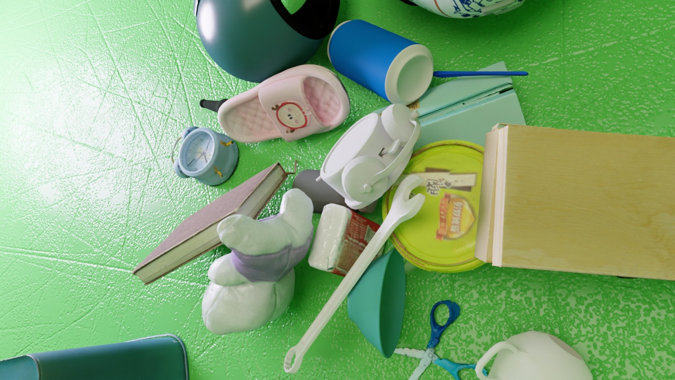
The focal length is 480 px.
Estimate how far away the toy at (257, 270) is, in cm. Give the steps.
Edge pixels: (286, 192), (257, 328)
Real size ≈ 16.8 cm
Size in pixels = sqrt((286 - 257)^2 + (328 - 192)^2) = 139 px
Depth = focal length * real size / size in pixels = 480 * 16.8 / 139 = 58.0 cm
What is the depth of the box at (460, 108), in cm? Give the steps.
Edge pixels: (409, 107), (518, 100)
Real size ≈ 14.0 cm
Size in pixels = sqrt((518 - 409)^2 + (107 - 100)^2) = 109 px
Depth = focal length * real size / size in pixels = 480 * 14.0 / 109 = 61.7 cm
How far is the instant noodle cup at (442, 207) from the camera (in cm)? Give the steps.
Edge pixels: (440, 140), (440, 272)
Real size ≈ 15.0 cm
Size in pixels = 272 - 140 = 132 px
Depth = focal length * real size / size in pixels = 480 * 15.0 / 132 = 54.5 cm
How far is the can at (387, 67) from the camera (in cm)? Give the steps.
Edge pixels: (328, 41), (429, 83)
Real size ≈ 14.6 cm
Size in pixels = sqrt((429 - 328)^2 + (83 - 41)^2) = 109 px
Depth = focal length * real size / size in pixels = 480 * 14.6 / 109 = 64.3 cm
